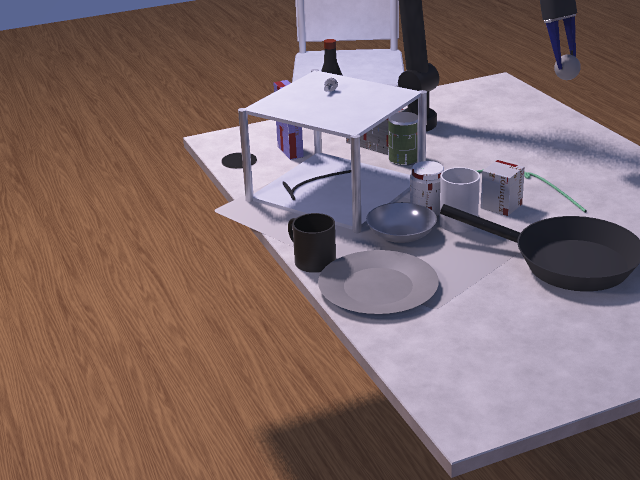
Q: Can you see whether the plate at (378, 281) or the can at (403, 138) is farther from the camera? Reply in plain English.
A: the can
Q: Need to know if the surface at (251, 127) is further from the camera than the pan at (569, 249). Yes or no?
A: yes
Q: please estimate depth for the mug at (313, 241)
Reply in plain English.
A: Roughly 1.95 metres.
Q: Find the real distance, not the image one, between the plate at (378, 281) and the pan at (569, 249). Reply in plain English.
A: Roughly 0.40 metres.
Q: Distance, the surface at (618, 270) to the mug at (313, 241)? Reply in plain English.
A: Just about 0.59 metres.
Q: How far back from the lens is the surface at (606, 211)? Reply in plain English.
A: Roughly 2.16 metres.
